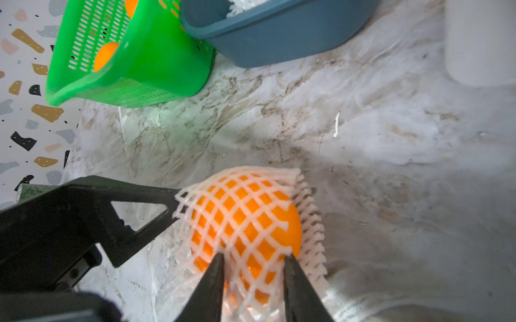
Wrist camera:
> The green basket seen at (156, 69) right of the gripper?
no
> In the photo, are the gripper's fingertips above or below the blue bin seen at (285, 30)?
below
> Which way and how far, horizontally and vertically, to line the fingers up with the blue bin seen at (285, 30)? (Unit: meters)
0.02 meters to the right, then 0.11 meters up
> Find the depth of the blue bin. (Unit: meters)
0.13 meters
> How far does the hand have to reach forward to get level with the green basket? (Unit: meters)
0.13 meters
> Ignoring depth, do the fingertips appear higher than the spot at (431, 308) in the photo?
yes
